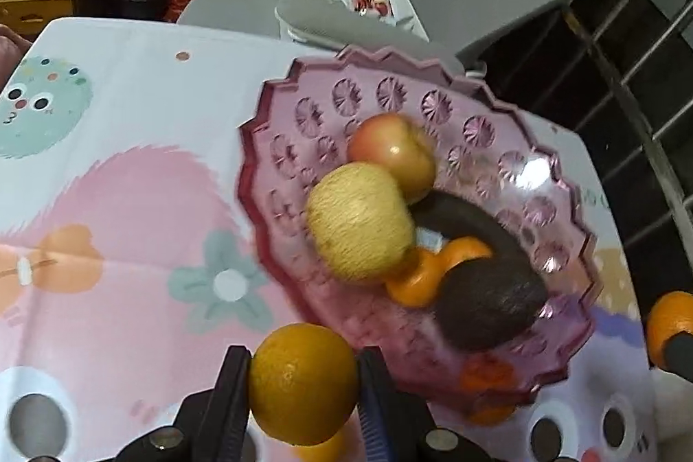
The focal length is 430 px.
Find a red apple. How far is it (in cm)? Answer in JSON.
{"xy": [393, 149], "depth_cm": 26.3}
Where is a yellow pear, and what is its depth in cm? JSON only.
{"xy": [358, 222], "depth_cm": 22.4}
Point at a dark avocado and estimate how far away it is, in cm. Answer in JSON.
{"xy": [489, 300], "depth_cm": 20.7}
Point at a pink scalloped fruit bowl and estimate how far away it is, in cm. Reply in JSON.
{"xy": [437, 77], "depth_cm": 32.2}
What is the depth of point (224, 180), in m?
0.301
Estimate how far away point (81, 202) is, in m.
0.266
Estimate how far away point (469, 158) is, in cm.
33.7
